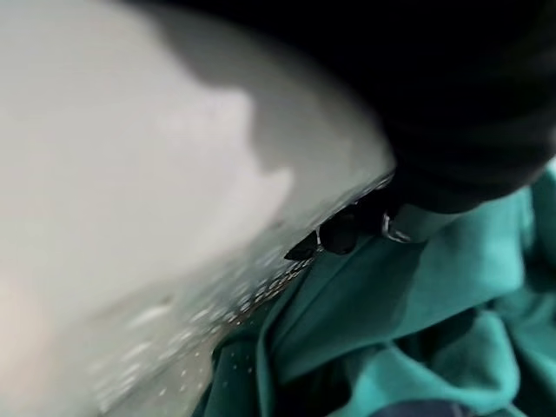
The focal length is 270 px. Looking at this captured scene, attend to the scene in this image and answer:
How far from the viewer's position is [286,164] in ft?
0.200

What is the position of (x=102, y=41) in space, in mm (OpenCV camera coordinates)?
(-25, -25, 37)

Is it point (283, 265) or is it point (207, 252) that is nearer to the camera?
point (207, 252)

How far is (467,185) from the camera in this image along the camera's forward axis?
0.225ft

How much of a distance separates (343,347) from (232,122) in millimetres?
90

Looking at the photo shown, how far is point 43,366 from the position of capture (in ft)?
0.193

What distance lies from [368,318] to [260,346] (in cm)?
4.7

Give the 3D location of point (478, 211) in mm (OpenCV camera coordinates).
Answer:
(72, -5, 102)

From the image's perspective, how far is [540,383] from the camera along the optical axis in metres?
0.101

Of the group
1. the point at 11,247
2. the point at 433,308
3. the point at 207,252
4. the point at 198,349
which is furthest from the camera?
the point at 198,349

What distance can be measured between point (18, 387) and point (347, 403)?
0.091 m

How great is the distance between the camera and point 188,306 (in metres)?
0.080

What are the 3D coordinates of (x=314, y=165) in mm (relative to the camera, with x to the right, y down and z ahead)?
(7, -14, 66)

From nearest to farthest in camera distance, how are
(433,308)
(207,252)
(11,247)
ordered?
(11,247) → (207,252) → (433,308)

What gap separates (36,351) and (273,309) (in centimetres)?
8.5

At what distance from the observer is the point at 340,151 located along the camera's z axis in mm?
70

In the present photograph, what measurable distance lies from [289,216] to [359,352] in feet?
0.208

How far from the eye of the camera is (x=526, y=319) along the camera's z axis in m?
0.109

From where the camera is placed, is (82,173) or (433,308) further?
(433,308)

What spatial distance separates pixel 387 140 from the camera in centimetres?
7.4

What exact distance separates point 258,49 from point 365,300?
0.094 m

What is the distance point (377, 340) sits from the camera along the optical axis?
0.100 m

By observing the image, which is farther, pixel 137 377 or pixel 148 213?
pixel 137 377
